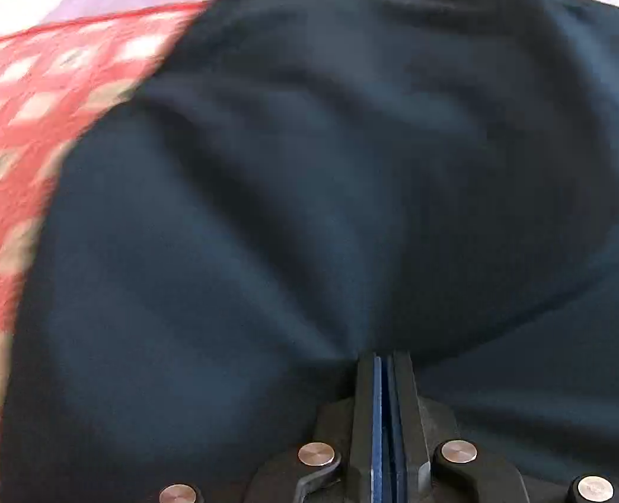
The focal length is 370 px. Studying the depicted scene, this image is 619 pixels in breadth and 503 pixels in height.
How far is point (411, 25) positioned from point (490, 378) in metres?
0.161

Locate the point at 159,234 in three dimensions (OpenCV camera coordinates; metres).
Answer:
(-0.053, -0.006, 0.128)

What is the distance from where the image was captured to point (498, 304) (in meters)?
0.117

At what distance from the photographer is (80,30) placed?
0.289 m

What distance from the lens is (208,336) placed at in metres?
0.119

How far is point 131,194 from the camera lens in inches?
5.30

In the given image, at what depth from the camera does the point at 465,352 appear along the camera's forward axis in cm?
11.9

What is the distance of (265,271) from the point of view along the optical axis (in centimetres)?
12.5

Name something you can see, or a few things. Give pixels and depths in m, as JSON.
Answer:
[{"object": "big navy garment", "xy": [432, 200], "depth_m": 0.128}]

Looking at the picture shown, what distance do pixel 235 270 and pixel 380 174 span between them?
60 mm

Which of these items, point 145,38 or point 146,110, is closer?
point 146,110

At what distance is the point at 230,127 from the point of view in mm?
140

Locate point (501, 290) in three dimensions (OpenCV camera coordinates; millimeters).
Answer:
(65, 14, 117)

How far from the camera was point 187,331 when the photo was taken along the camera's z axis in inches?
4.72

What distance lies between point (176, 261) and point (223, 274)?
18mm

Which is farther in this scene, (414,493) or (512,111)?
(512,111)

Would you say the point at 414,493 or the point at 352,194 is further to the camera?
the point at 352,194

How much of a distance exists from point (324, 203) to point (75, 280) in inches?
3.83
